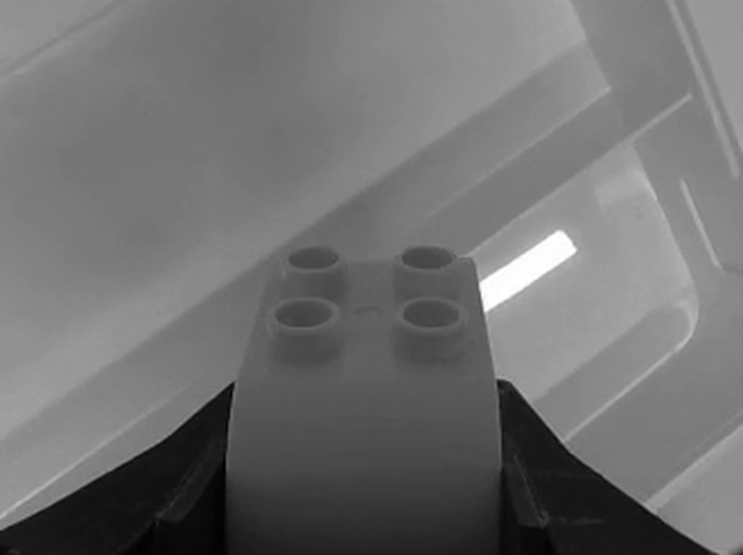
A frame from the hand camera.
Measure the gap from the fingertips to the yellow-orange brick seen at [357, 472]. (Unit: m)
About 0.047m.

